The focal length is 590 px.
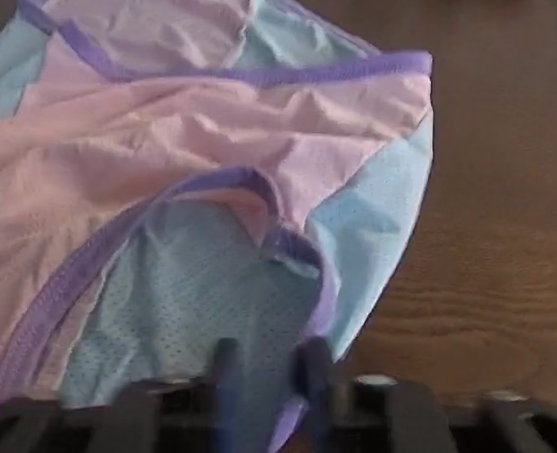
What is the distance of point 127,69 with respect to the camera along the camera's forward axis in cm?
32.0

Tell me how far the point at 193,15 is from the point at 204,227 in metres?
0.232

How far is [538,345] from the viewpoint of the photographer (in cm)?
18.0

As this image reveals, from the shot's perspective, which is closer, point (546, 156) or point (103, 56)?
point (546, 156)

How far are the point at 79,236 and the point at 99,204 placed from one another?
0.023 meters

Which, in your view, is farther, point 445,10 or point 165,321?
point 445,10

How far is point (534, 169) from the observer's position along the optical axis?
0.839 feet

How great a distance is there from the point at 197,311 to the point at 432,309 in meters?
0.077

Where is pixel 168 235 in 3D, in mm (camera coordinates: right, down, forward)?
(-36, 3, 195)

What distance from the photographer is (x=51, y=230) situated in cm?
19.8

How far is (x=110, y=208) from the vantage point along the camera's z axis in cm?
21.1

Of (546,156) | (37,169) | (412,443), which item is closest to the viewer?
(412,443)

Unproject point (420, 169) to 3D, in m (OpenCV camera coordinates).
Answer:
(0.059, -0.023, 0.245)

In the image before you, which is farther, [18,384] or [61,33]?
[61,33]

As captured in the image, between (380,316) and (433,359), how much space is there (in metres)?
0.023

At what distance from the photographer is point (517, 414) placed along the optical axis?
0.082 metres

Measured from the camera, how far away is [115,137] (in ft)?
0.796

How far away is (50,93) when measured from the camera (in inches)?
11.87

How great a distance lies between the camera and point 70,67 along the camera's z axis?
12.89 inches

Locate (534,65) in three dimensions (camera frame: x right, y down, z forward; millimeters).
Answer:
(158, -99, 340)

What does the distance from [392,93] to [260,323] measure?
162 millimetres

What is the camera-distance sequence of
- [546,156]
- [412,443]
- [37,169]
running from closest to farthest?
[412,443] → [37,169] → [546,156]

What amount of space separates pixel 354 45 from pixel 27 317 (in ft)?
0.814
